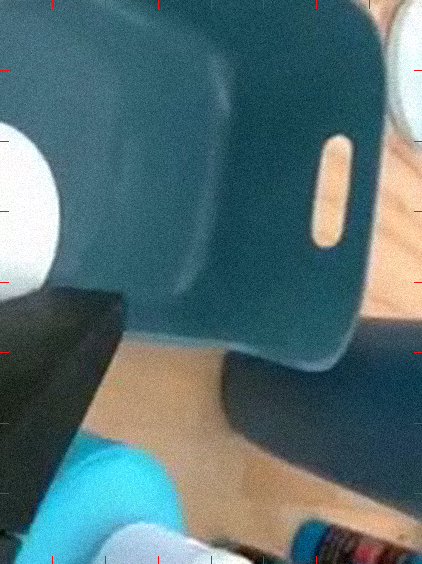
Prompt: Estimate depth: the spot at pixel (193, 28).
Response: Approximately 35.3 cm.

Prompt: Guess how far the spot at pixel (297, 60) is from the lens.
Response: Approximately 35.9 cm.

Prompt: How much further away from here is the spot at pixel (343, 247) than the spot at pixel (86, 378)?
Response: Approximately 25.4 cm.

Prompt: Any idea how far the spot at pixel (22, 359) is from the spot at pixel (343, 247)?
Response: Approximately 26.9 cm.

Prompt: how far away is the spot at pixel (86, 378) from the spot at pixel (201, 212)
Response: Approximately 29.0 cm.

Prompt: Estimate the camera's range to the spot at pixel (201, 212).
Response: Approximately 38.2 cm.

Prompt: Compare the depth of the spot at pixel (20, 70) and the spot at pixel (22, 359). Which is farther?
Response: The spot at pixel (20, 70).

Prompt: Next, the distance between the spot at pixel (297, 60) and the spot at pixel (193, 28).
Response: Approximately 4.7 cm.

